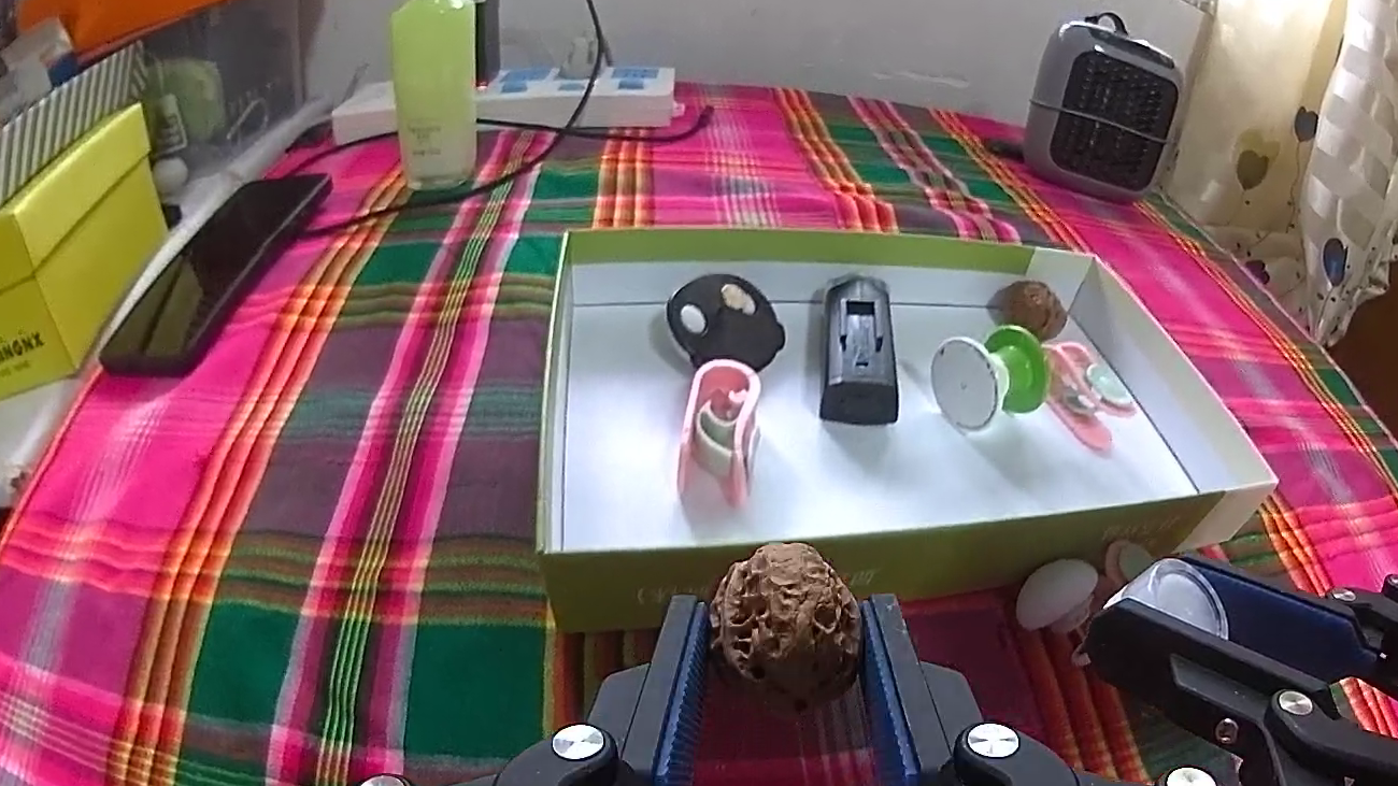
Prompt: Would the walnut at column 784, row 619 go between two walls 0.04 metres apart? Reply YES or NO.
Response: YES.

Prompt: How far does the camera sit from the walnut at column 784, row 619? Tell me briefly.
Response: About 0.103 metres.

